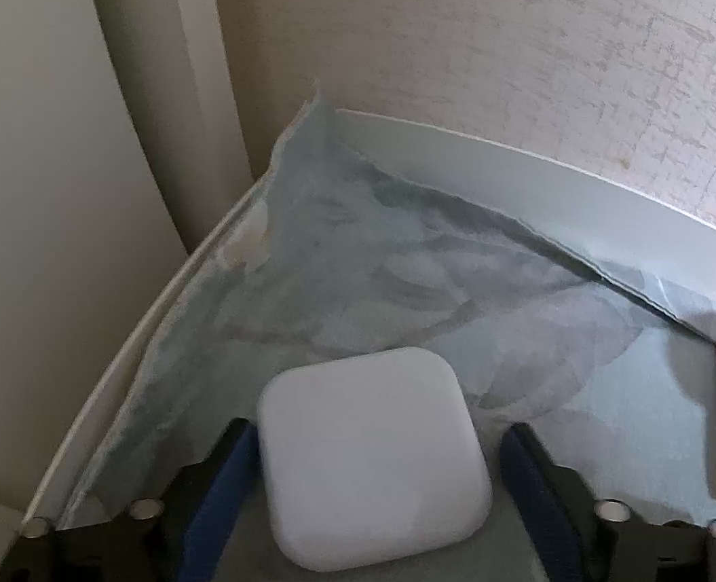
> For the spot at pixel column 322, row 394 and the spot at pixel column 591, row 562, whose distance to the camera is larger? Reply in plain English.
From the camera's viewpoint, the farther of the spot at pixel column 322, row 394 and the spot at pixel column 591, row 562 is the spot at pixel column 322, row 394.
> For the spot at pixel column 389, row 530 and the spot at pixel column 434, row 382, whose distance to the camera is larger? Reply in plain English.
From the camera's viewpoint, the farther of the spot at pixel column 389, row 530 and the spot at pixel column 434, row 382 is the spot at pixel column 434, row 382.
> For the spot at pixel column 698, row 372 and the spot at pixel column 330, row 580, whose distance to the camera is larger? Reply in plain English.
From the camera's viewpoint, the farther of the spot at pixel column 698, row 372 and the spot at pixel column 330, row 580 is the spot at pixel column 698, row 372.
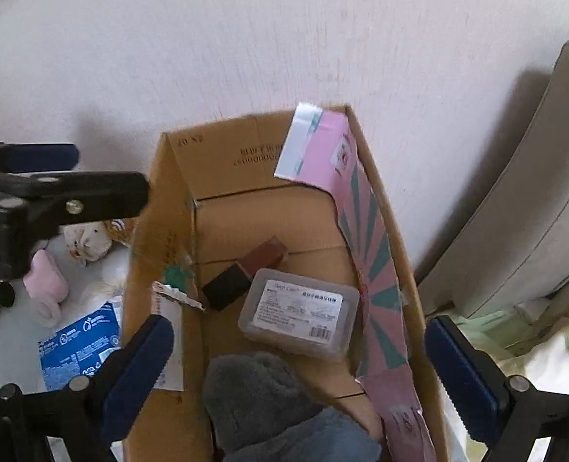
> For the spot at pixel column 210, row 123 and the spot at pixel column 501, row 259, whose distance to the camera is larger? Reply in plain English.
From the camera's viewpoint, the farther of the spot at pixel column 210, row 123 and the spot at pixel column 501, row 259 is the spot at pixel column 501, row 259.
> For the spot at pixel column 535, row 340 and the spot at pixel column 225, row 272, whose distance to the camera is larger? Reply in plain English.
From the camera's viewpoint, the farther of the spot at pixel column 535, row 340 and the spot at pixel column 225, row 272 is the spot at pixel column 535, row 340.
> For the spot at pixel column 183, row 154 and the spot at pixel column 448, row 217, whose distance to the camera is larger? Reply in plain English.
From the camera's viewpoint, the farther of the spot at pixel column 183, row 154 and the spot at pixel column 448, row 217 is the spot at pixel column 448, row 217.
